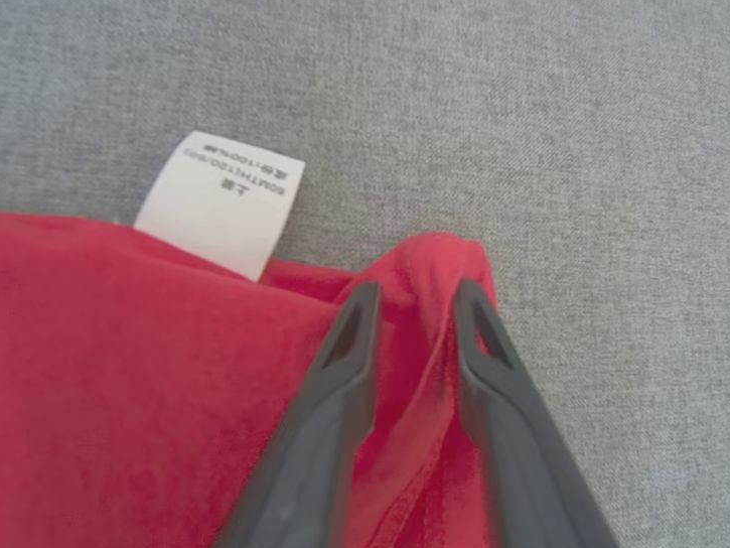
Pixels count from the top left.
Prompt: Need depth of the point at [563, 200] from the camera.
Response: 136 mm

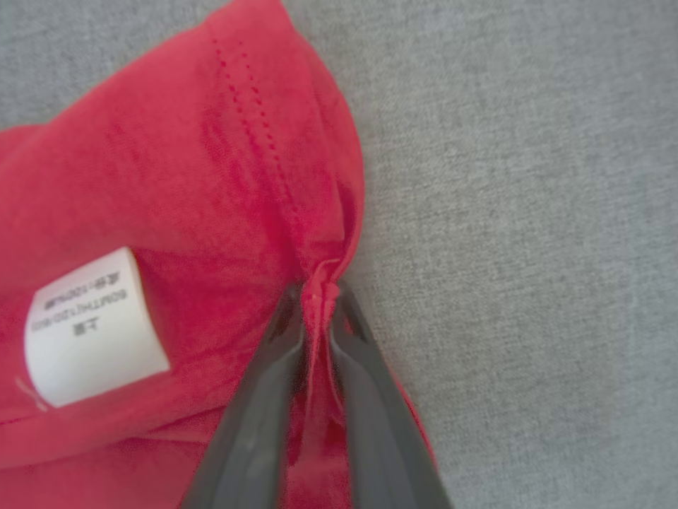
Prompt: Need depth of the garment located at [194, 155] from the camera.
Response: 85 mm

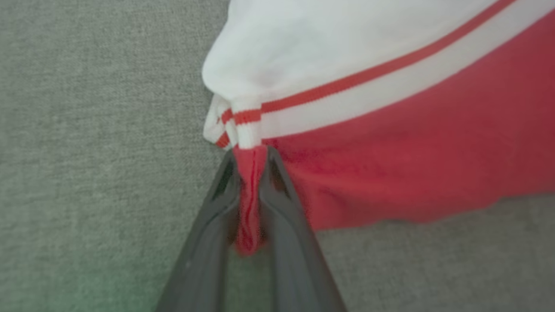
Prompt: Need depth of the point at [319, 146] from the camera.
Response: 96 mm

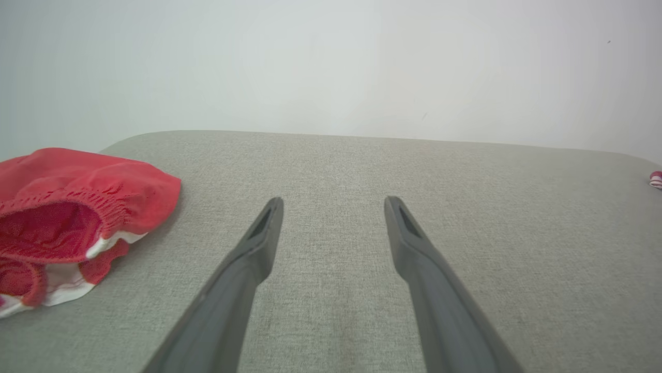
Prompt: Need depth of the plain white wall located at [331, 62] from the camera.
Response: 528 mm

